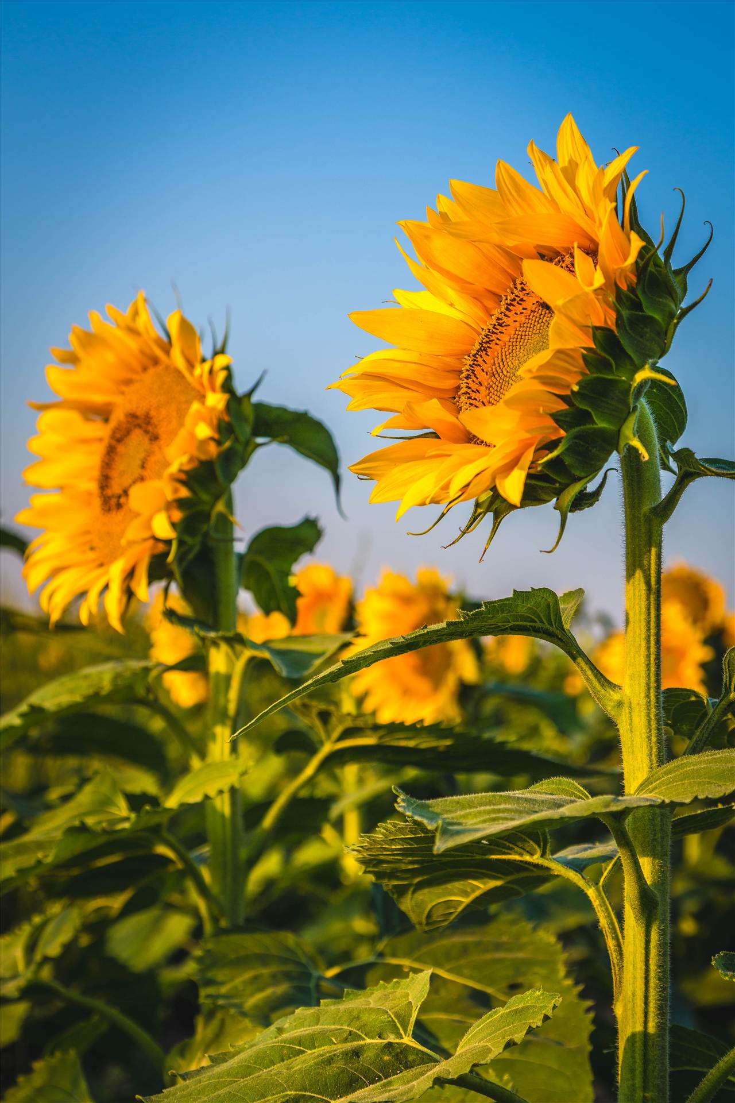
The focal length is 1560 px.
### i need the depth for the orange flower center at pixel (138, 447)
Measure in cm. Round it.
117 cm

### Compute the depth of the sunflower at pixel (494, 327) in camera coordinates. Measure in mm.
817 mm

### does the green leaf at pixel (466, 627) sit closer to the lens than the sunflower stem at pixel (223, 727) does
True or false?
true

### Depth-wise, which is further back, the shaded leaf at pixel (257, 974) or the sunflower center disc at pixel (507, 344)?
the shaded leaf

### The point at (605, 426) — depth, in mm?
725 mm

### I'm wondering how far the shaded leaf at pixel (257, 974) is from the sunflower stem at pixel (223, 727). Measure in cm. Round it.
20 cm

